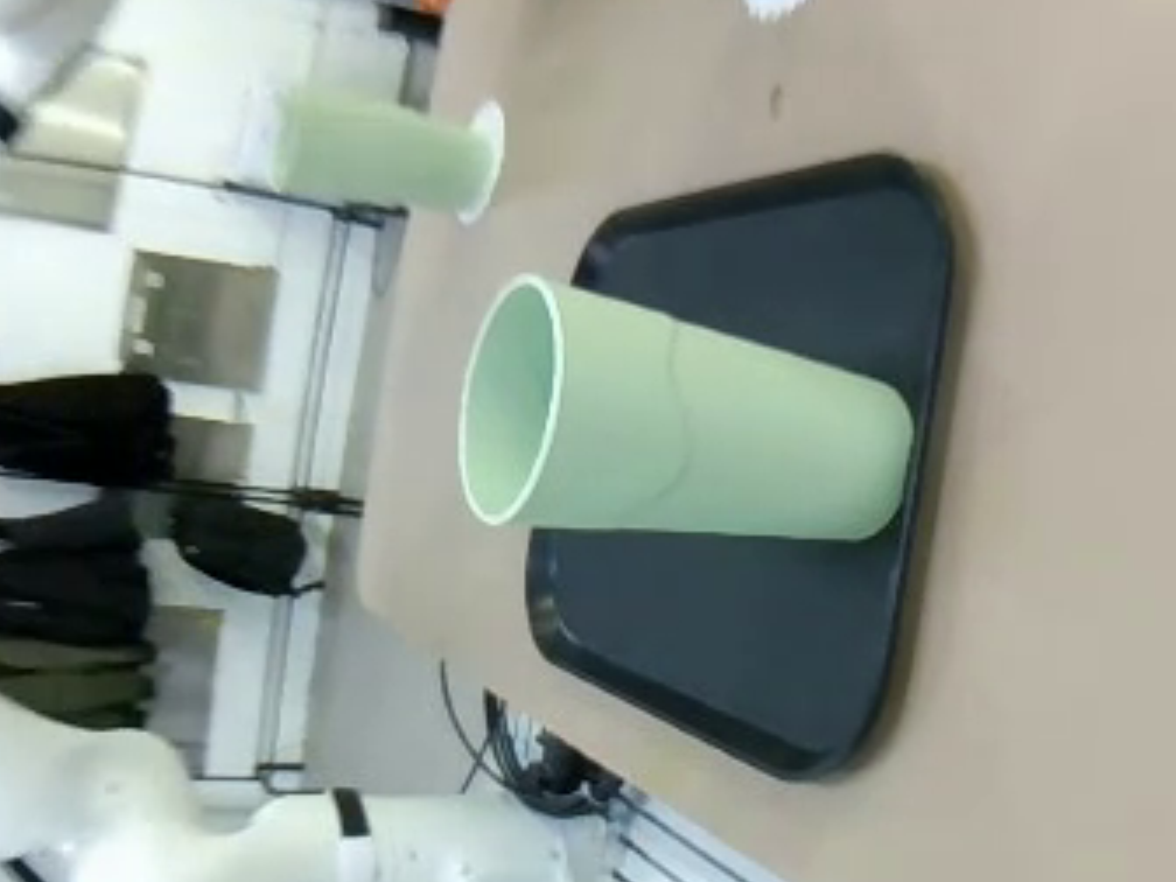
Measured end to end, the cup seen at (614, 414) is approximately 0.170 metres.
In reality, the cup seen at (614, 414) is 0.073 metres wide.
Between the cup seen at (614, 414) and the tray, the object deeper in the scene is the tray.
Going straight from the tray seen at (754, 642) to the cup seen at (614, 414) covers 0.189 metres.
